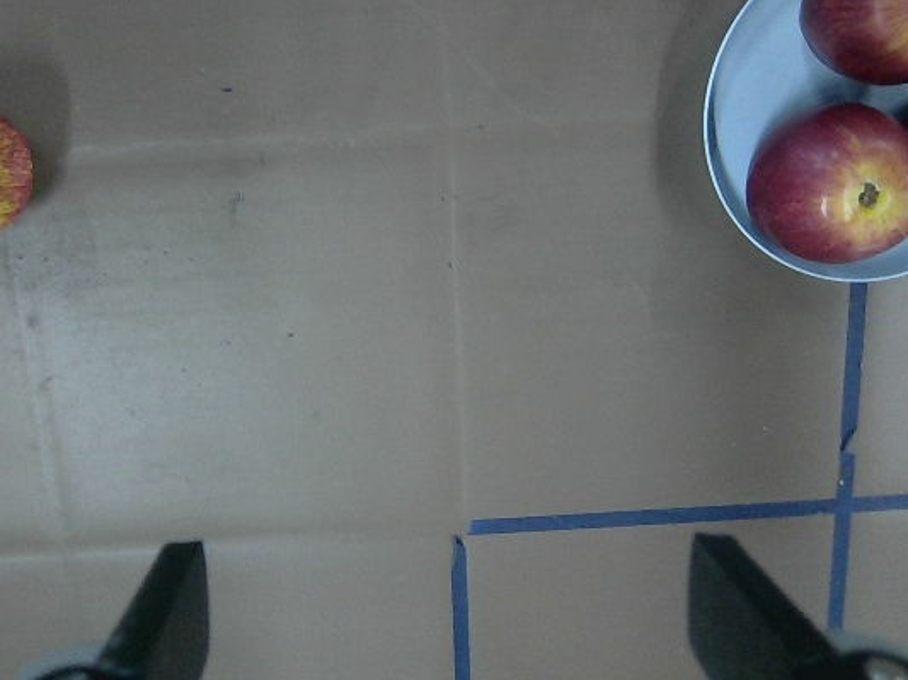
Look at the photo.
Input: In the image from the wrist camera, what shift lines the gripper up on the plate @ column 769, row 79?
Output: 19.2 cm right / 13.4 cm up
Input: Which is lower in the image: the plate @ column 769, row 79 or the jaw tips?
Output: the jaw tips
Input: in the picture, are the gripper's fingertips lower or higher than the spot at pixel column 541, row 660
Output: higher
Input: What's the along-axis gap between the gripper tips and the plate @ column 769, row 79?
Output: about 28.2 cm
